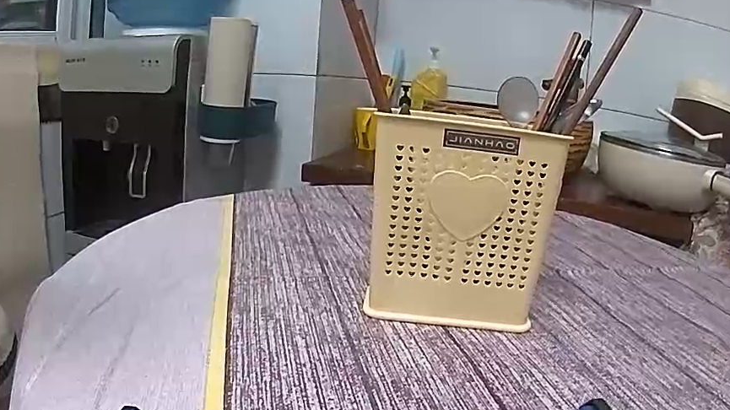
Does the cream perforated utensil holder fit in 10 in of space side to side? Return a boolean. True
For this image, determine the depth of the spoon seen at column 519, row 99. About 15 in.
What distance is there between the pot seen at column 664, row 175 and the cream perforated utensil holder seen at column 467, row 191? About 27 in.
